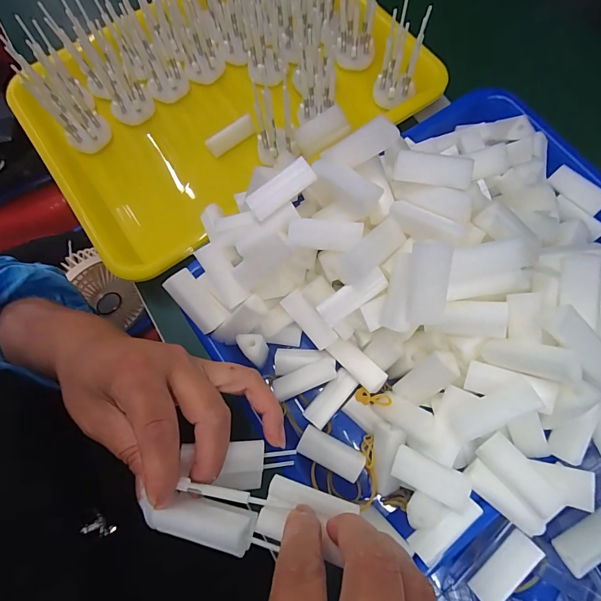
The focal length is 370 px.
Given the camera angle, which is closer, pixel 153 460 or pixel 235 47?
pixel 153 460

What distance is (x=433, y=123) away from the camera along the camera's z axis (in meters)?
0.324

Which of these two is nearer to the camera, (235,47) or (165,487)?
(165,487)

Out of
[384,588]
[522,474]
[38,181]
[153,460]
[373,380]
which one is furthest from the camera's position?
[38,181]

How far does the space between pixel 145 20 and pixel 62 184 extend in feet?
0.570

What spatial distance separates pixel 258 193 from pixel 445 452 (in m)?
0.195

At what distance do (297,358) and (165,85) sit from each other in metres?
0.287

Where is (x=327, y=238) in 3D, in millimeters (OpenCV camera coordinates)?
(17, -37, 226)

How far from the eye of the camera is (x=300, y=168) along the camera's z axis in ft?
0.764

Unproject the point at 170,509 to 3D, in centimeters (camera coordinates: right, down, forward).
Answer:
(-6.3, 10.3, 17.5)

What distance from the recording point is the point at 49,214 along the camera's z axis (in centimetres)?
79.1

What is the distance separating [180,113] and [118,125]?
59 mm

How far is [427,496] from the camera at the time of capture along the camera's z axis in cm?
21.7

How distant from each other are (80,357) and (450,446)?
8.55 inches

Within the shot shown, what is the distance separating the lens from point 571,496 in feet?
0.641

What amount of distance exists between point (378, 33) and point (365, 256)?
0.867 ft

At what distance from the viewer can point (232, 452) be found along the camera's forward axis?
8.03 inches

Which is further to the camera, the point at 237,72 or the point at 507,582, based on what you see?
the point at 237,72

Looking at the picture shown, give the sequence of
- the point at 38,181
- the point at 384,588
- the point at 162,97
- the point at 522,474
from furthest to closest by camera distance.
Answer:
1. the point at 38,181
2. the point at 162,97
3. the point at 522,474
4. the point at 384,588

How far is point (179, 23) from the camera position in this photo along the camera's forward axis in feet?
1.204

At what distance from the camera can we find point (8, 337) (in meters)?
0.263

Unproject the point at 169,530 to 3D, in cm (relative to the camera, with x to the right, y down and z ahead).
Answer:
(-6.4, 11.4, 17.7)

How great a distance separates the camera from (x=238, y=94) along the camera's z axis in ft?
1.239
